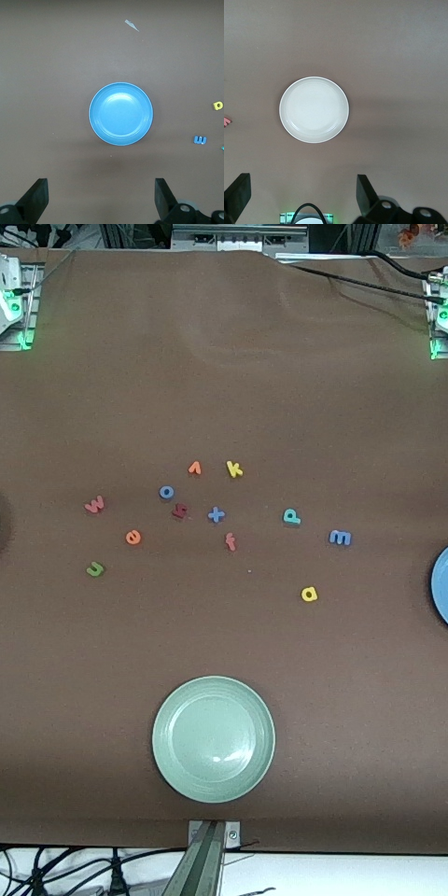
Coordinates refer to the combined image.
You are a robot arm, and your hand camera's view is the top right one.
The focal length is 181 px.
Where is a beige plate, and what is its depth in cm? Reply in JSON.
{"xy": [314, 109], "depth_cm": 53.6}
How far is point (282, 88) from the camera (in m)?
0.519
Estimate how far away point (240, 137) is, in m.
0.562
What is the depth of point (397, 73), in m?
0.515
